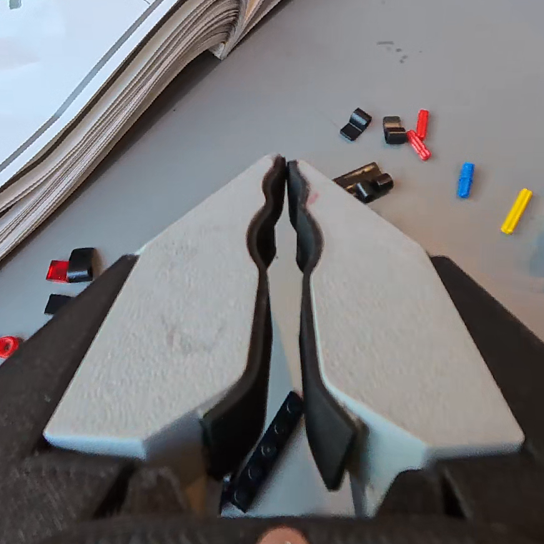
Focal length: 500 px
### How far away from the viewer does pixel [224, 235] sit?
Around 0.100 metres.

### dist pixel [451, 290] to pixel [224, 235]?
~0.044 metres

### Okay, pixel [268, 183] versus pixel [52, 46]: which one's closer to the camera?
It looks like pixel [268, 183] is nearer.

